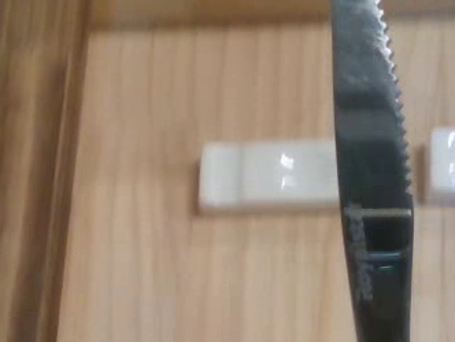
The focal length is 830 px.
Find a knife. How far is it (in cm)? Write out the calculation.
Pixel: (370, 132)
Opposite edges: (338, 188), (409, 182)
Apparent size = sqrt((409 - 338)**2 + (188 - 182)**2) = 71 px
Physical size ~ 1.4 cm
Depth = focal length * physical size / apparent size = 830 * 1.4 / 71 = 16.4 cm
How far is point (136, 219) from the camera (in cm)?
42.2
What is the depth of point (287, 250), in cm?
40.8
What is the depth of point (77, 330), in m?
0.41
